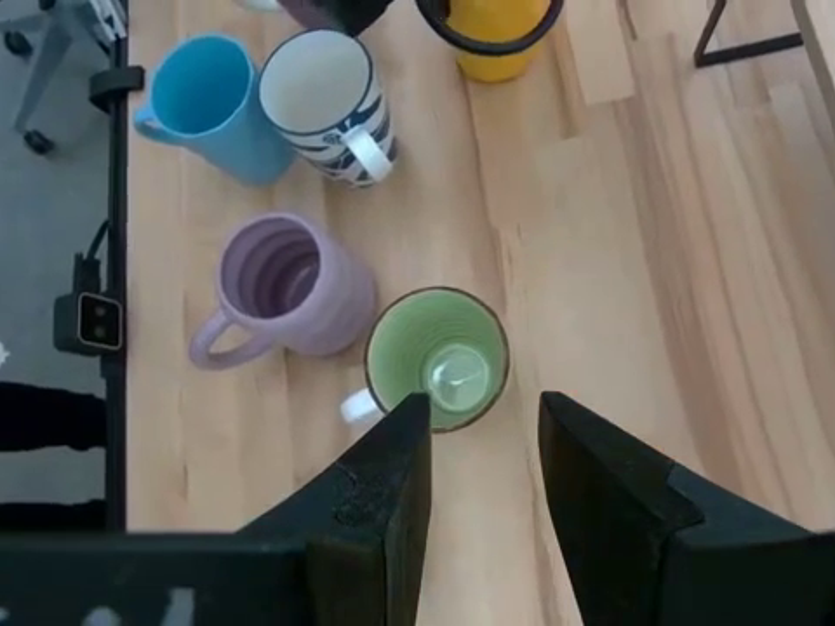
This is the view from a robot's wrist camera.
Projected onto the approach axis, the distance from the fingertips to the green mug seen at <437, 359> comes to 29.8 centimetres.
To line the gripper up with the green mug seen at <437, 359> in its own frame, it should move 1.1 centimetres left and 12.7 centimetres down.
